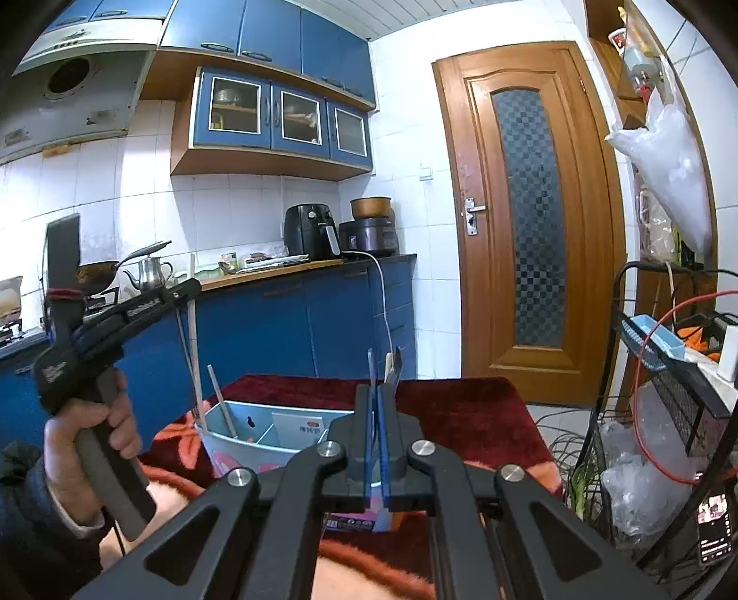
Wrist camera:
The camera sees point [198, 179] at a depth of 111 centimetres.
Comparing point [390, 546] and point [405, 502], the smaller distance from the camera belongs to point [405, 502].
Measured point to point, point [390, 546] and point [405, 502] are 20 centimetres apart.
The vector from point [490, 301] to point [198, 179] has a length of 151 centimetres.
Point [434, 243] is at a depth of 153 centimetres.
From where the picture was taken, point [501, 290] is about 128 centimetres away.
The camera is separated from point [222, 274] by 105 centimetres.
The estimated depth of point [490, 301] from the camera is 131 centimetres.
